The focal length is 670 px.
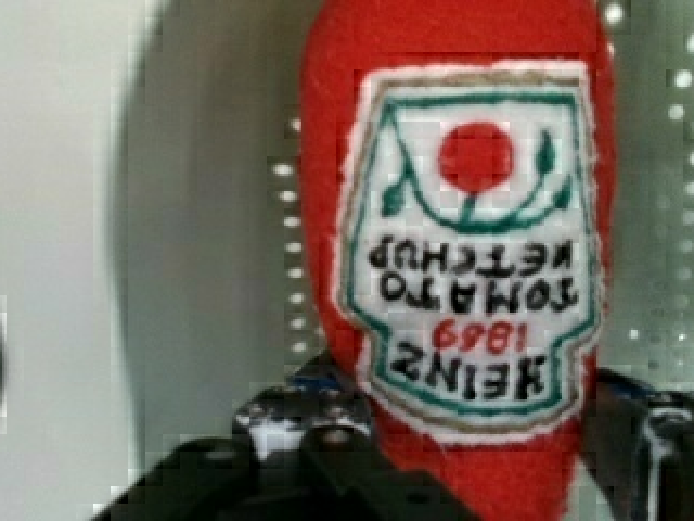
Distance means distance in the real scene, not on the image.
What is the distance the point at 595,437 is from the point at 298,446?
7.0 cm

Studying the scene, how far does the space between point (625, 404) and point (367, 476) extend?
0.210 feet

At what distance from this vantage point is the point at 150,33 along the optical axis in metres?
0.17

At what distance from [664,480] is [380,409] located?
8.8 cm

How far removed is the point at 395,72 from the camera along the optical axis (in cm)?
17.5

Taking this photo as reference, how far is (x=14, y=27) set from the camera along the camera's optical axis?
17.2 centimetres

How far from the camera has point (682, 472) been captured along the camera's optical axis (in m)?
0.11

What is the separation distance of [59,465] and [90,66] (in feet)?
0.41

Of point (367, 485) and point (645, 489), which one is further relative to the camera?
point (645, 489)

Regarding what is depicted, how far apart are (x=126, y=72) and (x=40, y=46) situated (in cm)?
2.3

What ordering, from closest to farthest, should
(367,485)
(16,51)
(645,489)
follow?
(367,485)
(645,489)
(16,51)

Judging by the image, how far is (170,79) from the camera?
0.18 meters

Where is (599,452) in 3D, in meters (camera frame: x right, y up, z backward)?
(0.053, -0.040, -0.143)

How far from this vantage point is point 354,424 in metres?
0.12

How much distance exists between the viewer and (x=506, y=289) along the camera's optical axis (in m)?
0.18

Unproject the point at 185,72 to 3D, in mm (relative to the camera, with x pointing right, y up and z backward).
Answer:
(-43, 50, -176)

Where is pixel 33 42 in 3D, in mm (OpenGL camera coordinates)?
(-82, 57, -173)

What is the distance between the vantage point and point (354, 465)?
10.2 cm

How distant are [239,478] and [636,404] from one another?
0.08 m

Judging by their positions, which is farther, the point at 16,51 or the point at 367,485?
the point at 16,51

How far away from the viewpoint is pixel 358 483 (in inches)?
3.61

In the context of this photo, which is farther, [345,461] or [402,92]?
[402,92]

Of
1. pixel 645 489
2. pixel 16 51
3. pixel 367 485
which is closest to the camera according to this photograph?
pixel 367 485
